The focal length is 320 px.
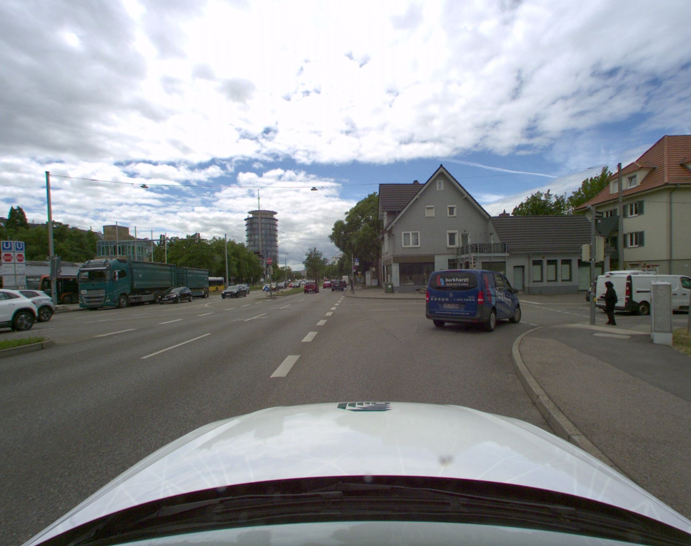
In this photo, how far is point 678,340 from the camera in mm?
7145

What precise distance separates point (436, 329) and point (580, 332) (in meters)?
3.83

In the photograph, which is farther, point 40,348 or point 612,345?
point 40,348

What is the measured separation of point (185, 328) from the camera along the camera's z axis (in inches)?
429

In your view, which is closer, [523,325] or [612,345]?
[612,345]

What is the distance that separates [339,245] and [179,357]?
44240 millimetres

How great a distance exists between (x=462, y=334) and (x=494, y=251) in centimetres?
2036

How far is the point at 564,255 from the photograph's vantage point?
87.0ft

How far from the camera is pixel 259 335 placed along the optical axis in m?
9.28

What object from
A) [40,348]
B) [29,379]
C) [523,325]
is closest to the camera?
[29,379]

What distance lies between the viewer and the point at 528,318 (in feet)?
44.5

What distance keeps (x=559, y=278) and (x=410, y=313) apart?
19.5m

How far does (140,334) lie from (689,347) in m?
13.8

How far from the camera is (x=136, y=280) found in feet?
93.1

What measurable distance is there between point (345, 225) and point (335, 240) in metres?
3.95

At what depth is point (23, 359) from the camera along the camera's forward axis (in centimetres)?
682

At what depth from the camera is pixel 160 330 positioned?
420 inches

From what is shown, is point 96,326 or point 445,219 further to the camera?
point 445,219

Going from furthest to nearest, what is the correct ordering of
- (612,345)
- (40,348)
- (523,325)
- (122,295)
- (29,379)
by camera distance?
(122,295), (523,325), (40,348), (612,345), (29,379)

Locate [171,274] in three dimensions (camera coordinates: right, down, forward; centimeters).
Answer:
(-1771, 18, 3405)

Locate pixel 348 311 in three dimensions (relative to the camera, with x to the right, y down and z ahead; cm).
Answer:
(19, 188, 1599)

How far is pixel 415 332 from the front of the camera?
929 cm

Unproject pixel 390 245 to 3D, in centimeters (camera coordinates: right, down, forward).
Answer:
(473, -279, 3326)
